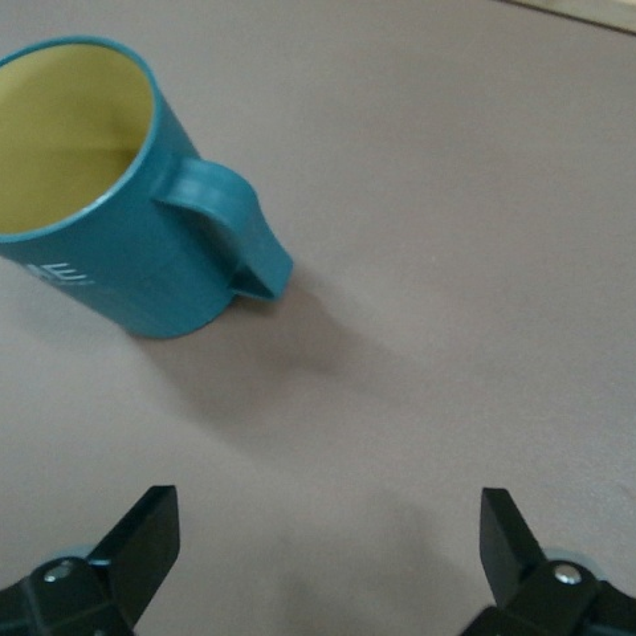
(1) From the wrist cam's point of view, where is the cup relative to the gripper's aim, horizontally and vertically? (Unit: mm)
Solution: To face the cup head-on, the hand should translate 112 millimetres left and 116 millimetres up.
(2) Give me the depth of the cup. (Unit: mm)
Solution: The cup appears at a camera distance of 221 millimetres.
